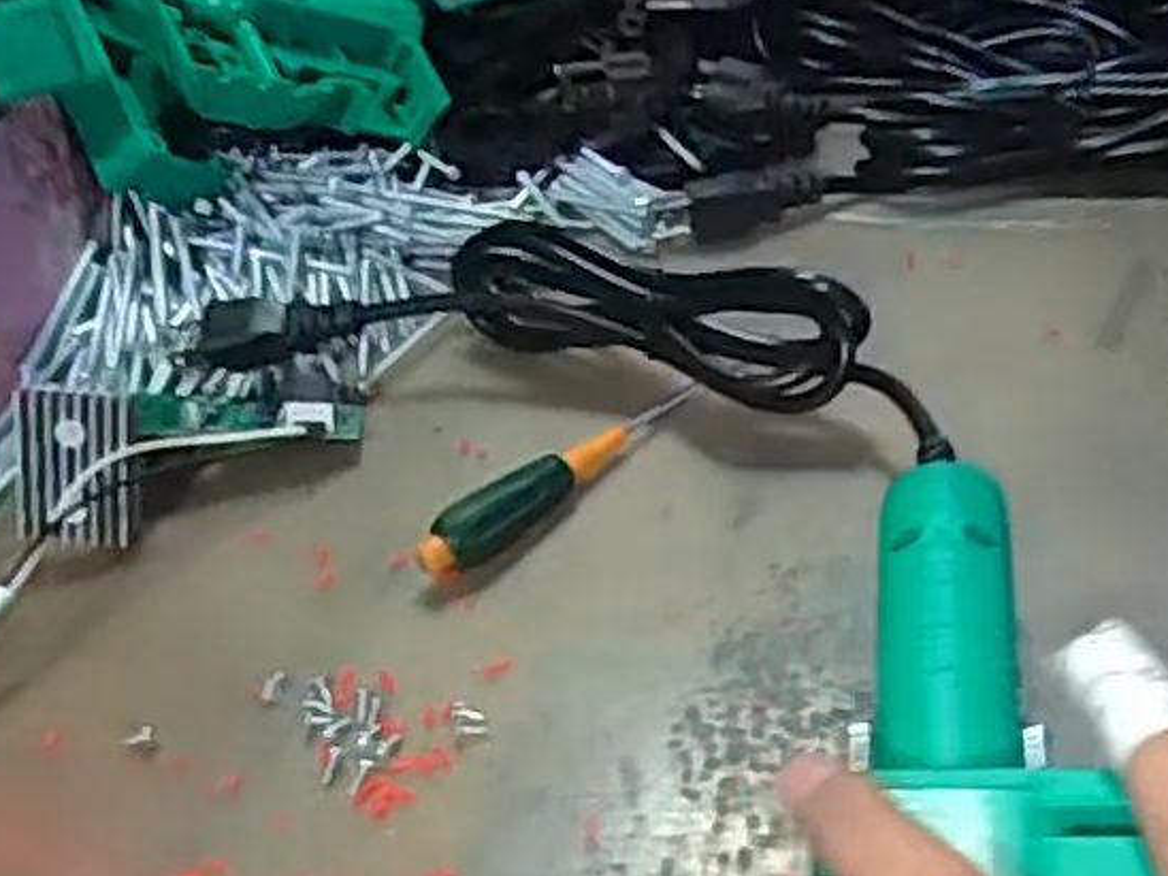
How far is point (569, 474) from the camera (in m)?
0.383
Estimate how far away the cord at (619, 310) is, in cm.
41.8
